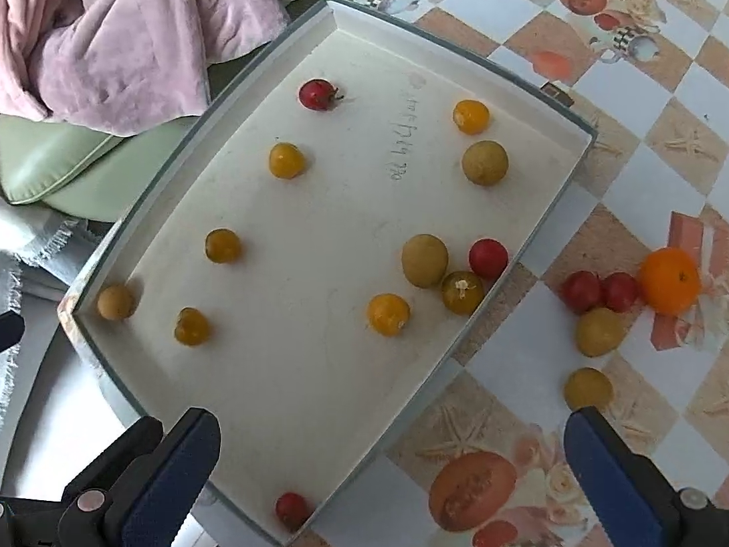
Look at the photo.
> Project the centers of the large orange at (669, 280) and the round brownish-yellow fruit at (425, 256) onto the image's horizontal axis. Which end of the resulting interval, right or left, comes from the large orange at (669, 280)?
right
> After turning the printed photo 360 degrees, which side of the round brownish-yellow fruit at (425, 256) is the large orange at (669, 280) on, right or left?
right
